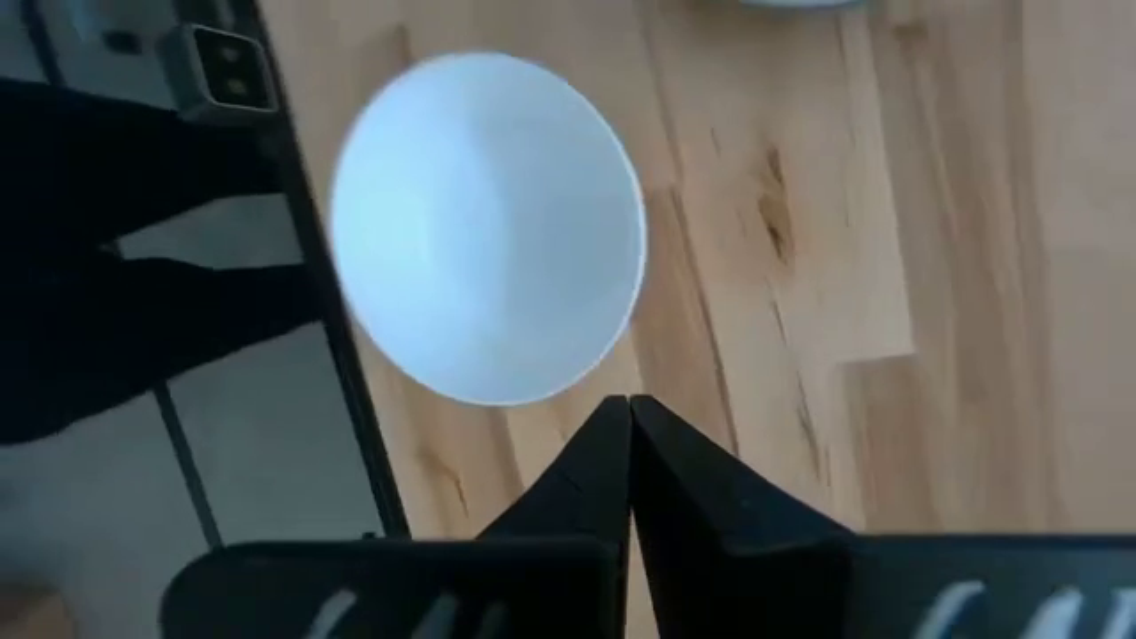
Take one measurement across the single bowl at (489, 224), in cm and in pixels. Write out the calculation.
Actual size ≈ 15.9 cm
Opposite edges: (488, 52), (488, 405)
Size in pixels = 405 - 52 = 353 px
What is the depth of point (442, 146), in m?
0.29
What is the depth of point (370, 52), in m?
0.33
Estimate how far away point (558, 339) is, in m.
0.29
